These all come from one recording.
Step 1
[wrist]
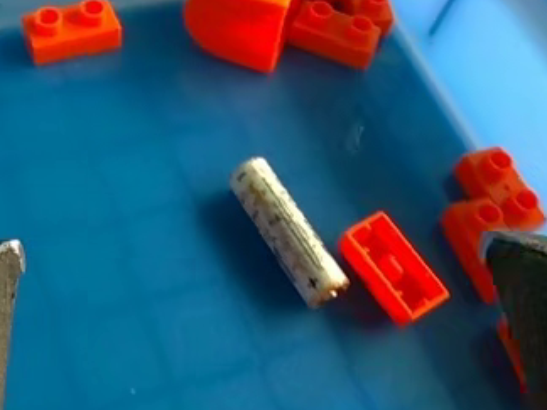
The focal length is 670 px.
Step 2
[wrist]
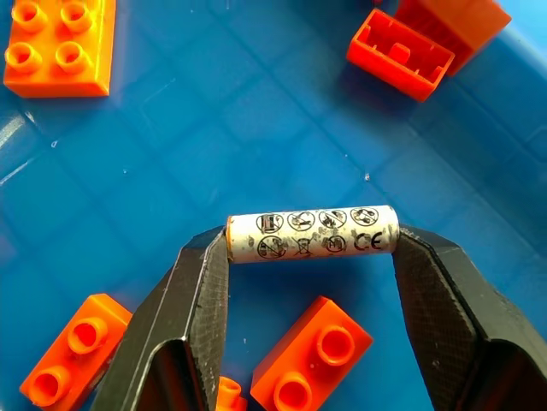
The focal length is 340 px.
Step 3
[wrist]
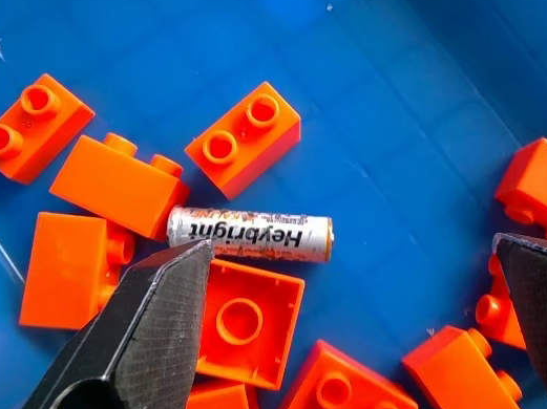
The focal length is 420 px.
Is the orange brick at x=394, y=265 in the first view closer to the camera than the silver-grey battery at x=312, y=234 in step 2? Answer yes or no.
No.
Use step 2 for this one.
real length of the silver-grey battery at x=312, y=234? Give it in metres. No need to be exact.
Approx. 0.05 meters.
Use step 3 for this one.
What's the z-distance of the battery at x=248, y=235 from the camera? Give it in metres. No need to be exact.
Approx. 0.11 meters.
